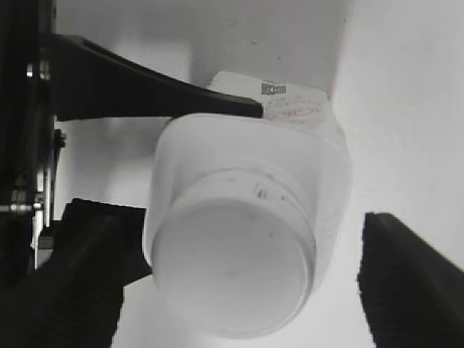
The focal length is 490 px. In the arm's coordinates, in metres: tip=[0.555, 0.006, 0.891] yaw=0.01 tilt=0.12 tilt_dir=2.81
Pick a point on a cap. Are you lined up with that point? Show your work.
Cap: at (230, 273)
Going straight down, the gripper lands at: (243, 252)
Offset right in the picture ~ -0.002 m
Offset up in the picture ~ 0.001 m
Picture right, in the arm's axes = (cos(yaw), sin(yaw)) = (cos(0.01), sin(0.01)) = (1.000, 0.010)
Picture up, in the arm's axes = (-sin(yaw), cos(yaw)) = (-0.010, 1.000)
Move = offset right * picture right + offset up * picture up = -0.002 * (1.000, 0.010) + 0.001 * (-0.010, 1.000) = (-0.002, 0.001) m
Goal = tip + move = (0.555, 0.006) + (-0.002, 0.001) = (0.553, 0.007) m
Length of the move = sqrt((-0.002)**2 + 0.001**2) = 0.002 m
Lined up (within 0.02 m)? 0.002 < 0.02, so yes
